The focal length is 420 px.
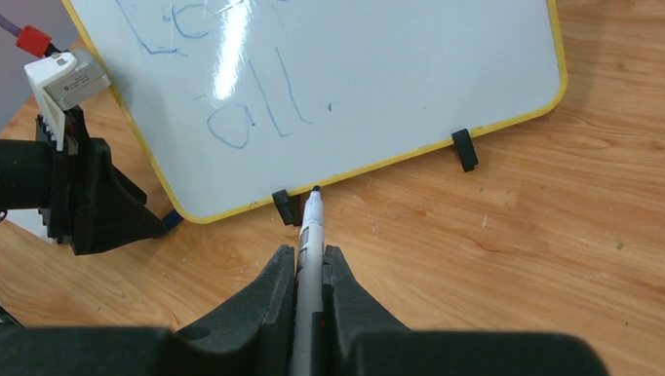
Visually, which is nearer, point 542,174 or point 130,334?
point 130,334

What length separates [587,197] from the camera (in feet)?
1.03

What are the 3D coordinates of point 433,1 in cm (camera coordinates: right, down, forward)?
(7.1, -13.2, 29.9)

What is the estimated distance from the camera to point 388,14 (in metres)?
0.30

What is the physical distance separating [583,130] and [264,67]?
10.21 inches

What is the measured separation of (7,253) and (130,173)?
0.19 metres

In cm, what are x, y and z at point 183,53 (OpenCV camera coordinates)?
(-11.5, -10.4, 32.5)

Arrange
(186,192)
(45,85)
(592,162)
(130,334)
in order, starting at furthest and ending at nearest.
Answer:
(186,192)
(592,162)
(45,85)
(130,334)

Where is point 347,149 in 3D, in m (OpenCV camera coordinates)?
(0.012, -0.031, 0.345)

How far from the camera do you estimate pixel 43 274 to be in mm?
471

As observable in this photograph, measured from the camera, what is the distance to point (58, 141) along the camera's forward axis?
319 mm

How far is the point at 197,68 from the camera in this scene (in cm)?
32.9

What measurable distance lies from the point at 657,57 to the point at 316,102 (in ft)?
0.93

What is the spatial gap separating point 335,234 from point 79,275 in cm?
29.7

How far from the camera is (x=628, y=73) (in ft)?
1.15

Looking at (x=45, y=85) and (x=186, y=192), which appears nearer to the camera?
(x=45, y=85)

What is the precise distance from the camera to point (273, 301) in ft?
0.30

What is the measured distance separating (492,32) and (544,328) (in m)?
0.21

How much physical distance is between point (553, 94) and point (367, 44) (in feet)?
0.48

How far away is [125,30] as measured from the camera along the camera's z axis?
12.63 inches

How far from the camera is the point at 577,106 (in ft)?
1.15

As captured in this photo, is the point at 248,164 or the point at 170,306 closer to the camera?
the point at 248,164

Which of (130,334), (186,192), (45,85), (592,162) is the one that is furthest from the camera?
(186,192)
